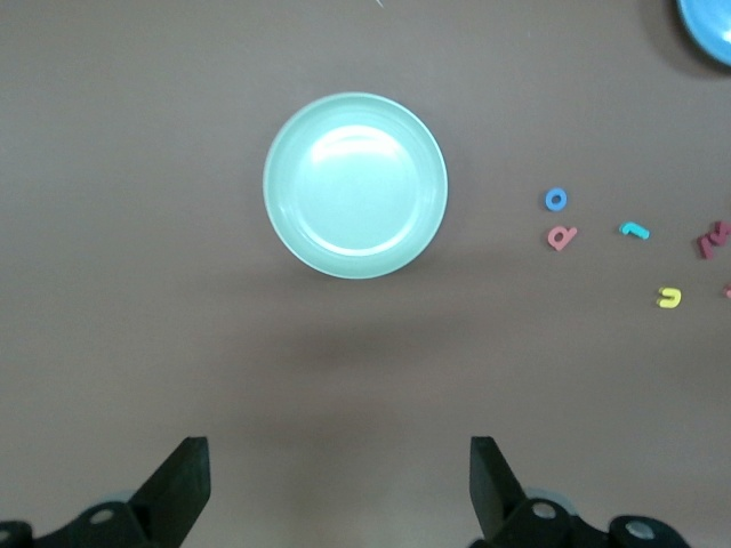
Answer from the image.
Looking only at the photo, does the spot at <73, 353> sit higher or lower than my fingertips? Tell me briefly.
The spot at <73, 353> is higher in the photo.
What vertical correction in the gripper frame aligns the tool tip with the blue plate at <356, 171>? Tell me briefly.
It's 152 mm up.
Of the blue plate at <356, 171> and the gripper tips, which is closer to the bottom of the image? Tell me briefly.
The gripper tips are nearer the bottom of the image than the blue plate at <356, 171>.
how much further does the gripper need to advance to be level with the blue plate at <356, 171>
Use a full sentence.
The gripper's remaining advance to be level with the blue plate at <356, 171> is 345 mm.
